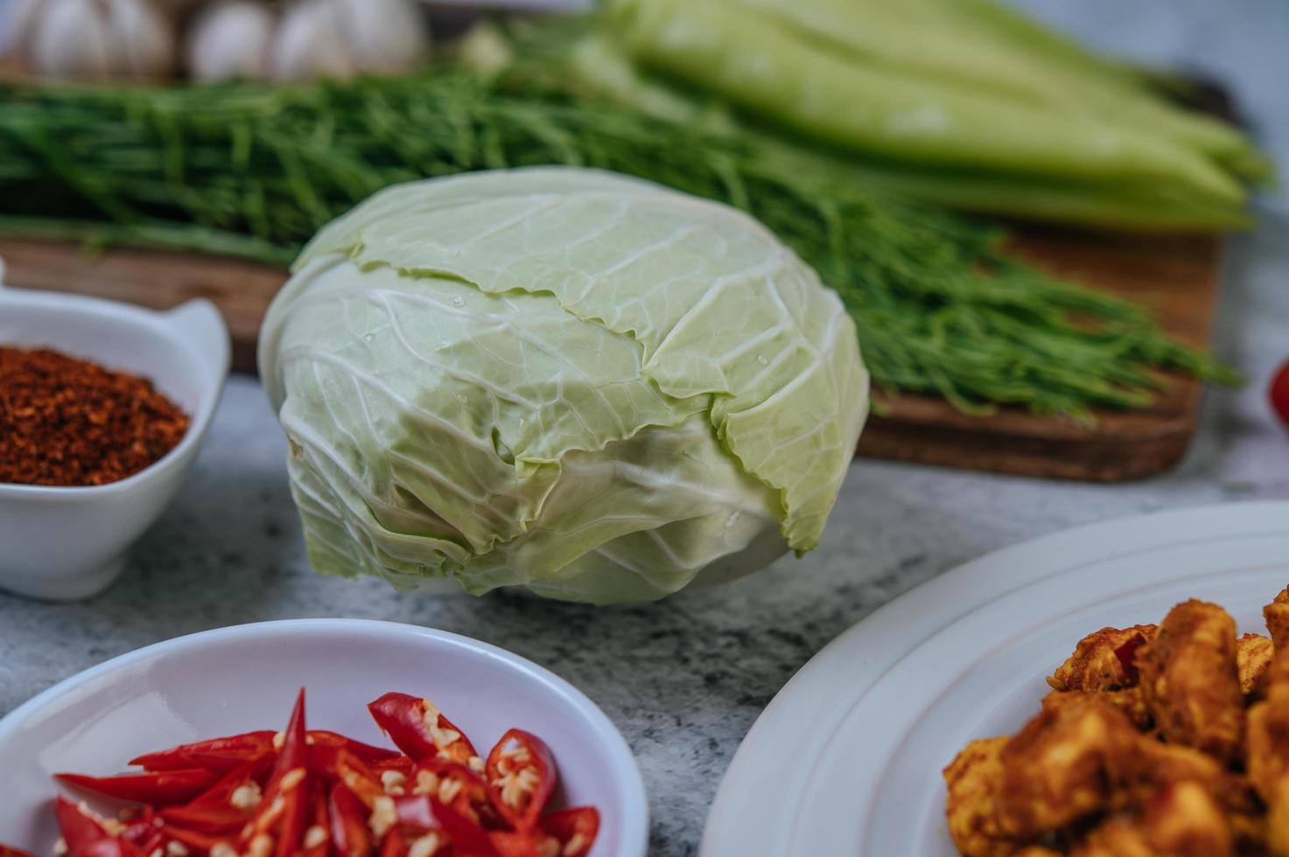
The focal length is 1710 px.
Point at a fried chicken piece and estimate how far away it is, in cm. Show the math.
Location: (1195, 679)
Endpoints: (1182, 602), (1208, 753)
Apparent size = √((1208 - 1182)² + (753 - 602)²) = 153 px
True size ≈ 2.9 cm
Distance = focal length · true size / apparent size = 1710 · 2.9 / 153 = 32.4 cm
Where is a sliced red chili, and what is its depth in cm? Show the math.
Location: (146, 785)
Endpoints: (54, 777), (210, 785)
Apparent size = √((210 - 54)² + (785 - 777)²) = 156 px
True size ≈ 3.1 cm
Distance = focal length · true size / apparent size = 1710 · 3.1 / 156 = 34.0 cm
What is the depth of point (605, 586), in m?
0.39
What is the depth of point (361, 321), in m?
0.38
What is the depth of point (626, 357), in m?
0.36
